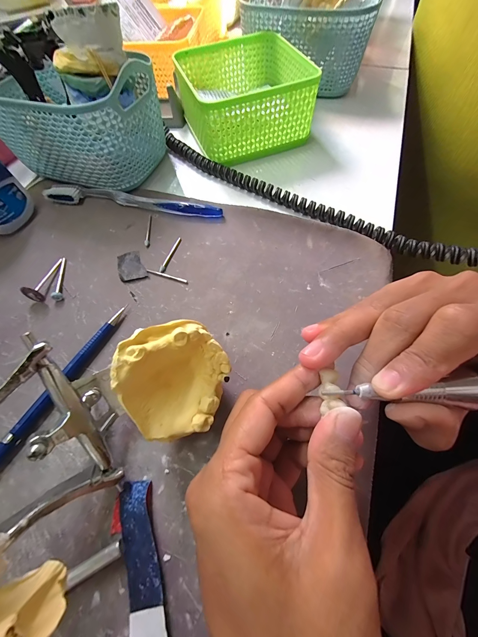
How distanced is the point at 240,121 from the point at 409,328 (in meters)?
0.260

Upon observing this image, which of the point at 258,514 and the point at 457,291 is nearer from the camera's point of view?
the point at 258,514

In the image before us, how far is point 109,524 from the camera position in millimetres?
145

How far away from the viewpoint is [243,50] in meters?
0.309

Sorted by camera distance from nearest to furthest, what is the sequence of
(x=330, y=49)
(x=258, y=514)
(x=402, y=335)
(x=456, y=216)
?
(x=258, y=514)
(x=402, y=335)
(x=330, y=49)
(x=456, y=216)

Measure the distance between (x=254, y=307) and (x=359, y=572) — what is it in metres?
0.157

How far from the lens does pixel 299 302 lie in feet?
0.678

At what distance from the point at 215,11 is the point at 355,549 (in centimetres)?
66.2

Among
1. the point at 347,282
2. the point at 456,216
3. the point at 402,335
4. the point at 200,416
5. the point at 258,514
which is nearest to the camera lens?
the point at 258,514

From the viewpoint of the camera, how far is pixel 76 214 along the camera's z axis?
0.879 feet

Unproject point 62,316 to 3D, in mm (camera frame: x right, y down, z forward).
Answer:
(-146, -2, 211)

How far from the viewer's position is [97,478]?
0.456ft

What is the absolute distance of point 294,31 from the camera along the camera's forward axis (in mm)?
295

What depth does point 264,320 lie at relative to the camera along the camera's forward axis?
0.201m

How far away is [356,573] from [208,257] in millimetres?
214

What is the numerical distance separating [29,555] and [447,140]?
0.713 meters

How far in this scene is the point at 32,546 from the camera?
143 mm

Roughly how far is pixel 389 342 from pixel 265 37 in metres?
0.394

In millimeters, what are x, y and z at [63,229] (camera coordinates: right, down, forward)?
(-178, -91, 259)

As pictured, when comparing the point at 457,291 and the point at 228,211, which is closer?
the point at 457,291

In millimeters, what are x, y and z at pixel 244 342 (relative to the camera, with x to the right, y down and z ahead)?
(4, 18, 194)

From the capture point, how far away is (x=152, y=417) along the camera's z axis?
146mm

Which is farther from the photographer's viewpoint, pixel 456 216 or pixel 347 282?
pixel 456 216
